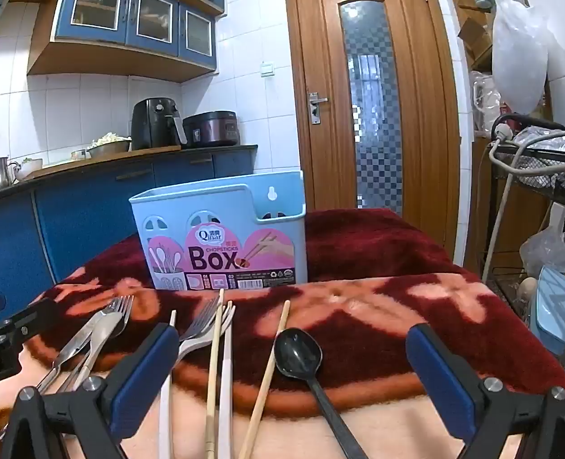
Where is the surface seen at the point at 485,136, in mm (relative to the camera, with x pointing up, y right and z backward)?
(409, 844, -878)

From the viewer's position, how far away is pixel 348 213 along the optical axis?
0.536 meters

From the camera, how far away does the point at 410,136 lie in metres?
1.250

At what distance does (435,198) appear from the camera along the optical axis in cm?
128.4

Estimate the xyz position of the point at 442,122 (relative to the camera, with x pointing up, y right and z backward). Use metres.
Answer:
(0.560, 0.805, -1.157)

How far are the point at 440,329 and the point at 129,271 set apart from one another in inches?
15.95

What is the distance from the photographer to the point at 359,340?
18.2 centimetres

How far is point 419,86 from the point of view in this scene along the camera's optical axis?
3.774 feet

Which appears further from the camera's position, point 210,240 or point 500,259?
point 500,259

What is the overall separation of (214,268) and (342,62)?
1411mm

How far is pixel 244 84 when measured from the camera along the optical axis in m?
1.483

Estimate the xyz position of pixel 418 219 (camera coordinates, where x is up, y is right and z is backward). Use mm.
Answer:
(61, 727, -1349)

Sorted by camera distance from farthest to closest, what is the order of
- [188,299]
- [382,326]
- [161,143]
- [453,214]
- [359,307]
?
[453,214]
[161,143]
[188,299]
[359,307]
[382,326]

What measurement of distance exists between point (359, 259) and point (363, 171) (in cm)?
117.4

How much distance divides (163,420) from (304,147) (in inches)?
58.24

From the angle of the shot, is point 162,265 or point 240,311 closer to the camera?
point 240,311

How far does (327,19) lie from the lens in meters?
1.200

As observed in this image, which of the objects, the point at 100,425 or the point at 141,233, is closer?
the point at 100,425

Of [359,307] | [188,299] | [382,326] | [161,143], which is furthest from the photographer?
[161,143]

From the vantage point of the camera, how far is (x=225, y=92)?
1.537m

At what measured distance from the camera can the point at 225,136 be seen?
1.413 meters

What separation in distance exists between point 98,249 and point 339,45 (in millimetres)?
1458

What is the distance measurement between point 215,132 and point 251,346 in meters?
1.375
